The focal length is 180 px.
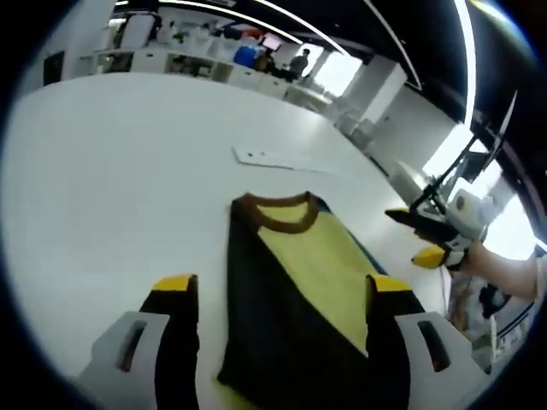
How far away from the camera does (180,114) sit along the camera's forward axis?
1.130 feet

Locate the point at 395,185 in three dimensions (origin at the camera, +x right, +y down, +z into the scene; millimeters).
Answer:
(1430, -176, 1935)

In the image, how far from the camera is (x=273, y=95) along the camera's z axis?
6.782 feet

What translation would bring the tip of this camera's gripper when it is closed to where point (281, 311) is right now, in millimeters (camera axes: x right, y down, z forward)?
(3, 65, 38)

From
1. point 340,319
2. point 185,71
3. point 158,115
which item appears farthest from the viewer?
point 185,71

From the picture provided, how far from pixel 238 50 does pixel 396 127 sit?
4.310m

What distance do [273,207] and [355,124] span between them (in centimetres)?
361.6

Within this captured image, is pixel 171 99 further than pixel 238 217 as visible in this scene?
Yes

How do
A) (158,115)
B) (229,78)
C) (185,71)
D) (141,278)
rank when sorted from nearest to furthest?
1. (141,278)
2. (158,115)
3. (229,78)
4. (185,71)

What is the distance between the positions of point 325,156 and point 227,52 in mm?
1983

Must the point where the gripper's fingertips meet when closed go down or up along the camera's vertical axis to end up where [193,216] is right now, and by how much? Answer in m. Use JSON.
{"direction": "up", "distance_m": 0.030}

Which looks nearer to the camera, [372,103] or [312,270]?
[312,270]

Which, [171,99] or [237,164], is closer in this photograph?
[237,164]

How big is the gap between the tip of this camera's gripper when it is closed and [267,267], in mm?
74

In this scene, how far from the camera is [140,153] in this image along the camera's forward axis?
216 millimetres

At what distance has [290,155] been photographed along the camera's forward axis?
43.3 centimetres

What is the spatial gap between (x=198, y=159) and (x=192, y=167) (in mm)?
26

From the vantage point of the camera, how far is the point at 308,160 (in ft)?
1.514

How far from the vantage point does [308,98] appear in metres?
2.642

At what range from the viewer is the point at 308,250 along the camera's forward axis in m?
0.244

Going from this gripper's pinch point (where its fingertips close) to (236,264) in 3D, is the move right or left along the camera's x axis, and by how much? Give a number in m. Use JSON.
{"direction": "left", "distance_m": 0.044}

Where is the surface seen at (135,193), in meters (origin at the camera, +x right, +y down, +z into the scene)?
(-0.182, -0.008, 0.174)

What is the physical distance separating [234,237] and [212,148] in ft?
0.625

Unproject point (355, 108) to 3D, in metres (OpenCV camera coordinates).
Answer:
(1.004, -1.228, 2.080)

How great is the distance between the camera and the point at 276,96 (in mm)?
2098

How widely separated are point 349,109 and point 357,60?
4.561 metres

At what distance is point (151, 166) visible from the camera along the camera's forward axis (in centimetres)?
21.3
